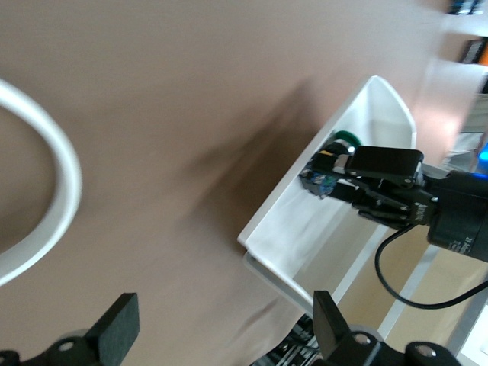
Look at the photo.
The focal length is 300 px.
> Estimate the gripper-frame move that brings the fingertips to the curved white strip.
Left 6.1 in, up 0.4 in, forward 2.8 in
